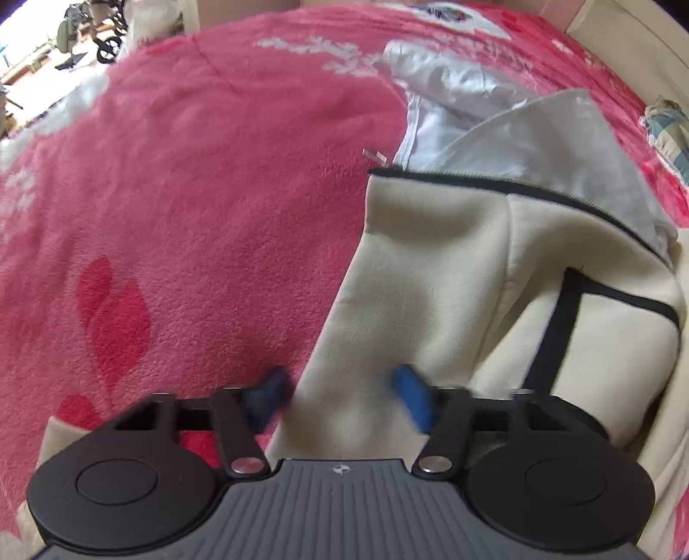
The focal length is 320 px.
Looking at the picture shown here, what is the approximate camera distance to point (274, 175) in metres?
0.170

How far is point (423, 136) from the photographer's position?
0.598ft

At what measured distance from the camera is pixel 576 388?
0.113 m

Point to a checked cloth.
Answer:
(665, 125)

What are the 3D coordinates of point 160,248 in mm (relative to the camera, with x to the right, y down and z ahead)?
(-96, -25, 146)

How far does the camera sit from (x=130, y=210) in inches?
5.91

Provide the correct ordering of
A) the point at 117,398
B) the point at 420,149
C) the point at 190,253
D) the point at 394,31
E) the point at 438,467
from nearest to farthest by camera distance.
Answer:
1. the point at 438,467
2. the point at 117,398
3. the point at 190,253
4. the point at 420,149
5. the point at 394,31

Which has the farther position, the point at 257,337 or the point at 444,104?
the point at 444,104

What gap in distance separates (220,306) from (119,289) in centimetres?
5.9

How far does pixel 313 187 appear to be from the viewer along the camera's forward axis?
170 millimetres

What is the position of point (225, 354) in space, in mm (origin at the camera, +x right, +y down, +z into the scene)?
(-54, 25, 134)

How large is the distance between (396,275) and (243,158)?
0.379 feet

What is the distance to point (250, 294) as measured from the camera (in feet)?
0.476

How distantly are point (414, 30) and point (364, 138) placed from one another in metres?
0.240

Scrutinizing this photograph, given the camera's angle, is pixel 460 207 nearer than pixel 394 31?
Yes

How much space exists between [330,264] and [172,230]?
8.7 centimetres

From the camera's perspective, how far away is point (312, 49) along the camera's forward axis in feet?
0.748

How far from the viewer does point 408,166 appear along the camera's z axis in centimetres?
17.4
